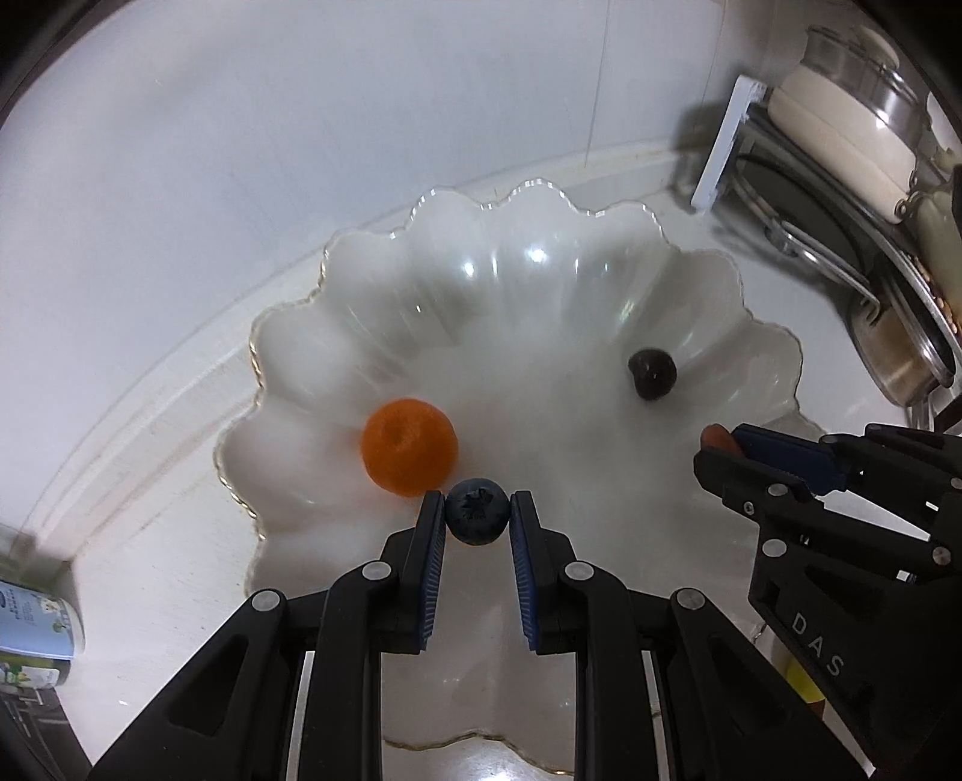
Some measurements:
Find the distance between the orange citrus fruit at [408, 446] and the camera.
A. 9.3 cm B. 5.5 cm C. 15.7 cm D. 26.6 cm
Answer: C.
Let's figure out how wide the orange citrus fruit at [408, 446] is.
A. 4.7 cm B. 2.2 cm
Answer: A.
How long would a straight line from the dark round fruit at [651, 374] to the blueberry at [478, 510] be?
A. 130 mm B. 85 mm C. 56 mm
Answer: A.
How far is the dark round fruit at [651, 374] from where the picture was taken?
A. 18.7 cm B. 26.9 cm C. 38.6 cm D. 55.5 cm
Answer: A.
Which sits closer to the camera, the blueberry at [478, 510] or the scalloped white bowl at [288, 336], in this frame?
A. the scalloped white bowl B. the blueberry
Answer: B.
